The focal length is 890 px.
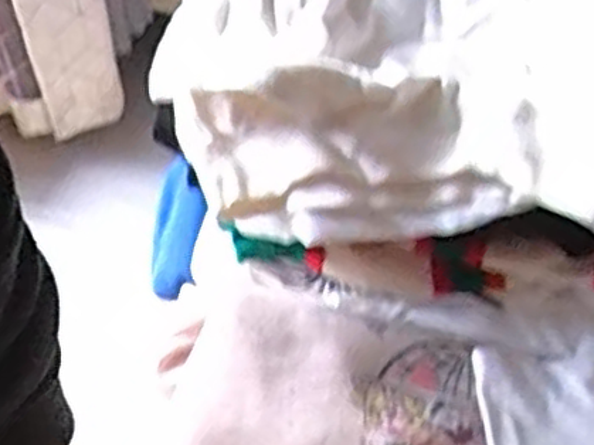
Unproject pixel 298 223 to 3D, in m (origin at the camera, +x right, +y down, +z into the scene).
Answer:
(0.001, 0.001, 0.532)

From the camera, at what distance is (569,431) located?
1.789 ft

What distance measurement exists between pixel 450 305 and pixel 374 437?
0.439 feet

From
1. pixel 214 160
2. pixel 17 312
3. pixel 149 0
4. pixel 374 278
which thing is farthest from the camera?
pixel 149 0

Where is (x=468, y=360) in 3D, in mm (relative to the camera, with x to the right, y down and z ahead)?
(112, 90, 574)

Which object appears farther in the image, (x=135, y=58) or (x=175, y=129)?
(x=135, y=58)

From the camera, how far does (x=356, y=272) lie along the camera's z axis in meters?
0.602

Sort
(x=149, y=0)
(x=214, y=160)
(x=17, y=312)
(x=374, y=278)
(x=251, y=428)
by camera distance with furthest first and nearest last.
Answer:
(x=149, y=0) > (x=374, y=278) > (x=214, y=160) > (x=251, y=428) > (x=17, y=312)

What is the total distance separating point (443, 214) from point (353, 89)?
0.297 feet

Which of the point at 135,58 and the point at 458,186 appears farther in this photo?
the point at 135,58

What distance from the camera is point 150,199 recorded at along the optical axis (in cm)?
144.1

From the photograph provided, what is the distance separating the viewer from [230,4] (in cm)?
53.9

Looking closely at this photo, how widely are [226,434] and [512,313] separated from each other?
0.761 feet

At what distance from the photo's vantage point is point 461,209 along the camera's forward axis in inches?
20.42

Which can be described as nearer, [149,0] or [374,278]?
[374,278]

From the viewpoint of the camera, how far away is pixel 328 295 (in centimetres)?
61.4

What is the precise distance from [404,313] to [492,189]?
0.136 m

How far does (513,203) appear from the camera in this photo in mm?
501

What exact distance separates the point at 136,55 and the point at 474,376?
43.17 inches

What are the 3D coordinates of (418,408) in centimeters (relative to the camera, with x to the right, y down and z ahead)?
(7.3, 11.2, 53.0)

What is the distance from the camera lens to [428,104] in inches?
20.65

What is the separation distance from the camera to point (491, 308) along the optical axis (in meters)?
0.613

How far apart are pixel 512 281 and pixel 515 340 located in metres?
0.042
